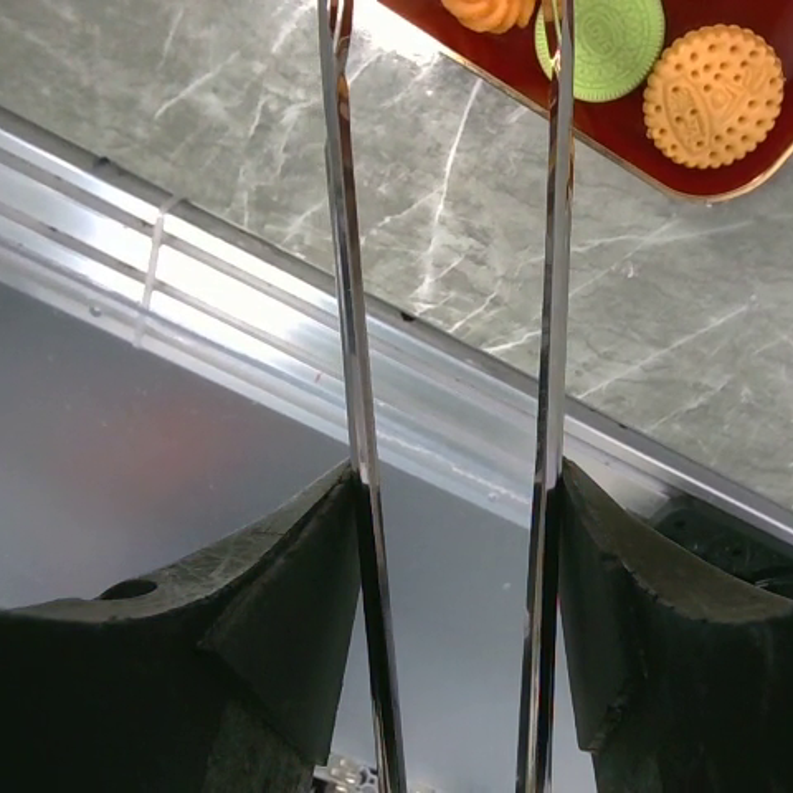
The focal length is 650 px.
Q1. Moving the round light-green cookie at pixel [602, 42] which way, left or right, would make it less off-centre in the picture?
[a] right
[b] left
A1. b

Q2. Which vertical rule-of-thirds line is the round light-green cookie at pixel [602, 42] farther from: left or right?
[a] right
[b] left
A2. b

